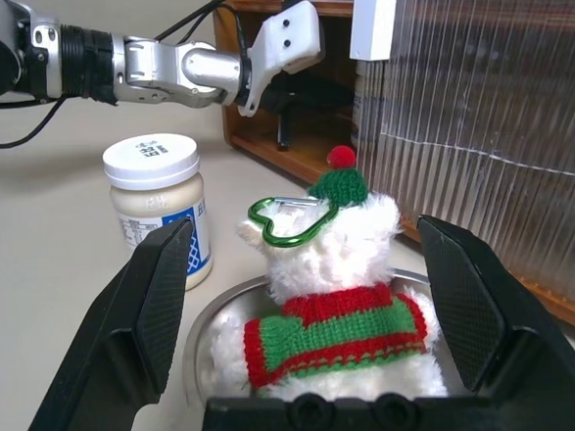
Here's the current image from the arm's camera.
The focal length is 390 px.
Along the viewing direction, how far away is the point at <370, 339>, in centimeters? 15.5 centimeters.
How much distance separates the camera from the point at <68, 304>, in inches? 10.0 inches.
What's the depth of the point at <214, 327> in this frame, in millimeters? 193 millimeters.
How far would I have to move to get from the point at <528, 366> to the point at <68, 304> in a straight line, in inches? 10.5 inches.
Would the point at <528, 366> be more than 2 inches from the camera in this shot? Yes.
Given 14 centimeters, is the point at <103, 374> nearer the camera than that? Yes.
